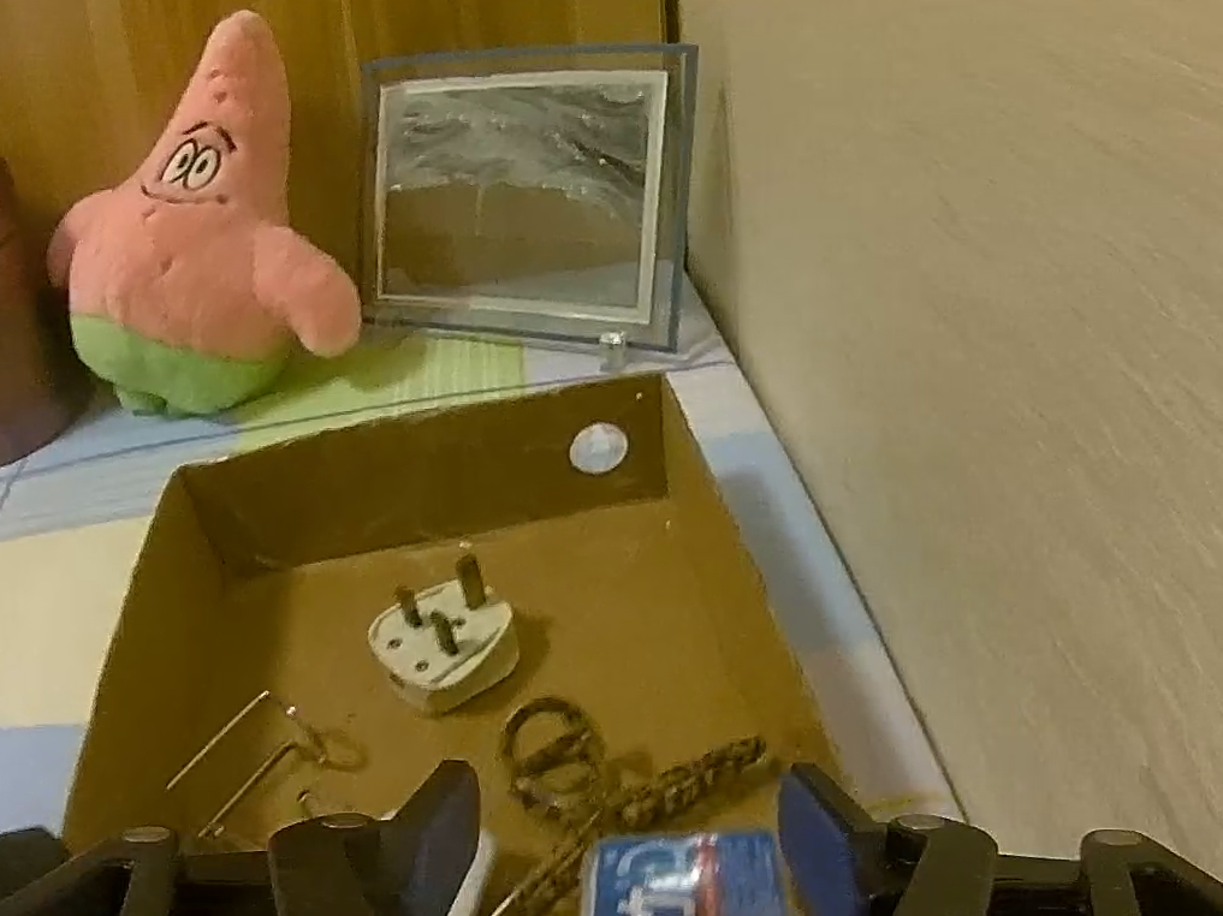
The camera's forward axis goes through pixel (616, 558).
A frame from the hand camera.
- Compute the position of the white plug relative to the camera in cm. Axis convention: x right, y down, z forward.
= [-6.2, 2.7, 31.3]
